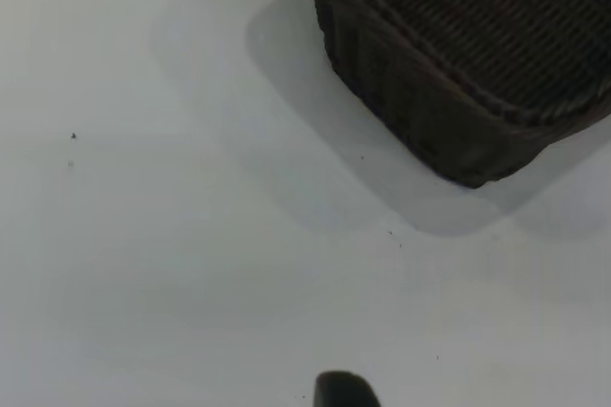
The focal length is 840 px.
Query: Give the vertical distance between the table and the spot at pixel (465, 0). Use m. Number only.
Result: 0.016
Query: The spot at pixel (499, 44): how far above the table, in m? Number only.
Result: 0.015
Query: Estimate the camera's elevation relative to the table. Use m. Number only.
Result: 0.425
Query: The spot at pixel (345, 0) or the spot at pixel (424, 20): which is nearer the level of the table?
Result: spot at pixel (424, 20)
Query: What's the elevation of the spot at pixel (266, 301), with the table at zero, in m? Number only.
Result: 0.000
